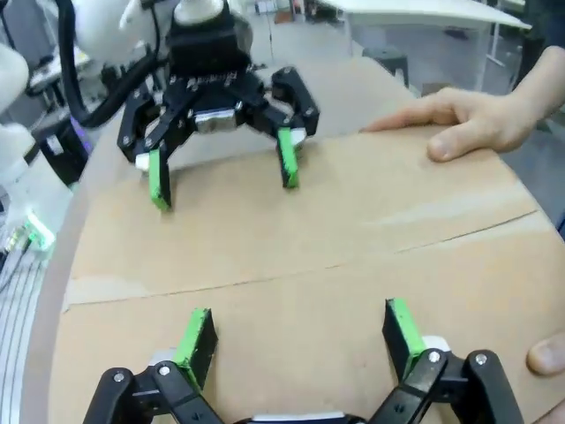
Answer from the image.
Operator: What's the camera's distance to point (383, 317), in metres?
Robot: 0.155 m.
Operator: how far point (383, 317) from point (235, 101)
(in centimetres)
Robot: 18.5 cm.
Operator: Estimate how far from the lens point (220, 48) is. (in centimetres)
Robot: 21.5 cm.
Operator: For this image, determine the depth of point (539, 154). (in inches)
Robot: 61.2 in.
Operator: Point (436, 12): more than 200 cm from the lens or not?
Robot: No.
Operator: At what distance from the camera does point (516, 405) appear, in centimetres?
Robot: 6.3 cm.
